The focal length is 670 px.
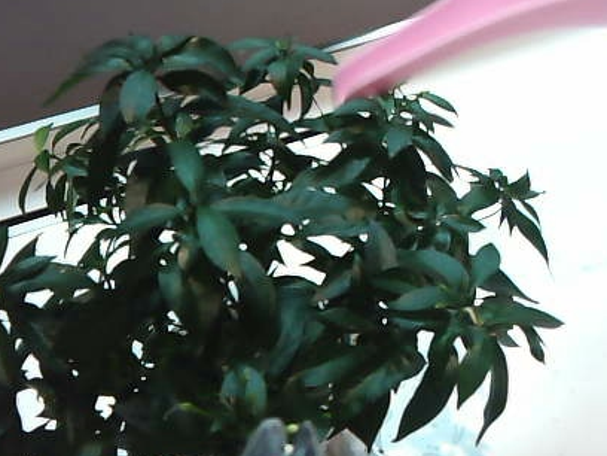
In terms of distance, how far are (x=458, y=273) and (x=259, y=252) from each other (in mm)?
62

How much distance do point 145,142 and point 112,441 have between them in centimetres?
9.9

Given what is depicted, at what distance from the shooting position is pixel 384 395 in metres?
0.199

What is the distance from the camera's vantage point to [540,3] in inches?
11.41

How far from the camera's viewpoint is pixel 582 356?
48.5 centimetres

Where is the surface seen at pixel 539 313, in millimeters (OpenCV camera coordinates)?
(72, 26, 206)

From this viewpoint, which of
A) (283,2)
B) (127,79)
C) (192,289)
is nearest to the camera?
(192,289)

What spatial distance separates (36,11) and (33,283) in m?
0.513

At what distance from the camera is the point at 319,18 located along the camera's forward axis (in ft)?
2.474

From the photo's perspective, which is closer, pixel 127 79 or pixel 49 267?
pixel 127 79

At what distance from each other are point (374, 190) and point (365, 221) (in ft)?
0.072

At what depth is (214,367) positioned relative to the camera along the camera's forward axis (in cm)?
18.7

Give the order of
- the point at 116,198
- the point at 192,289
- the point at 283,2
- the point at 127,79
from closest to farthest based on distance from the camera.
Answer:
the point at 192,289, the point at 127,79, the point at 116,198, the point at 283,2

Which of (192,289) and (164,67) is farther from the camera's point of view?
(164,67)

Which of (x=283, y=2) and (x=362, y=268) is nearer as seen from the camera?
(x=362, y=268)

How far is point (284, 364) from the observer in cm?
18.5

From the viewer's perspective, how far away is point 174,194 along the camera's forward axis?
0.198 meters

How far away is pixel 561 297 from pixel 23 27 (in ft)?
1.826

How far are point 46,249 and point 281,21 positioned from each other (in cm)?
34.0

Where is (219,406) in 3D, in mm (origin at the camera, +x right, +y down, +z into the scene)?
(-20, 44, 172)

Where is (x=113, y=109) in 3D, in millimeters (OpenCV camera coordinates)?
(-58, -36, 210)

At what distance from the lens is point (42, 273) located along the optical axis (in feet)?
0.785

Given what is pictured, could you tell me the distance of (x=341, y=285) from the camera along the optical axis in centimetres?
22.1
